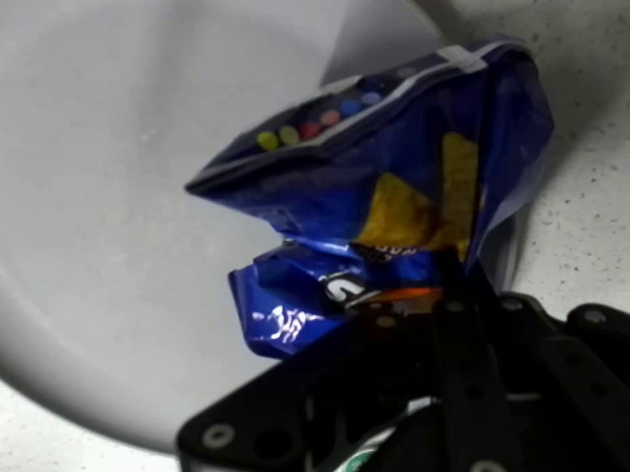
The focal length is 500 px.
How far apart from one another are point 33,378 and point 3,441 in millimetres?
81

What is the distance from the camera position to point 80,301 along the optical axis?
0.25 meters

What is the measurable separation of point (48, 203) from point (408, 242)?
169 mm

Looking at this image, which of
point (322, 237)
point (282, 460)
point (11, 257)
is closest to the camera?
point (282, 460)

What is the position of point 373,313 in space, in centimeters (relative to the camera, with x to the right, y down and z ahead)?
(1.5, 2.0, 12.4)

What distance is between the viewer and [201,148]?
208 millimetres

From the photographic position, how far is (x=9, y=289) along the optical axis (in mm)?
254

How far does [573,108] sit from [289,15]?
0.11 metres

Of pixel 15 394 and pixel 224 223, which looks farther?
pixel 15 394

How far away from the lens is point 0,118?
211 millimetres

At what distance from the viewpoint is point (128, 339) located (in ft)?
0.86

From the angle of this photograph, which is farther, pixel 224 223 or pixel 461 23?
pixel 224 223

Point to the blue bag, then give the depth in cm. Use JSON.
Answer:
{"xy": [332, 202], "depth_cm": 12.9}

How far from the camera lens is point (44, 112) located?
0.21 meters

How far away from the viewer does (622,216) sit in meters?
0.20

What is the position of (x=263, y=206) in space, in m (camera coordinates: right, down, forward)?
(-0.013, -0.007, 0.128)

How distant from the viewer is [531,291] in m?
0.23

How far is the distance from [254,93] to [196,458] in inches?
5.63
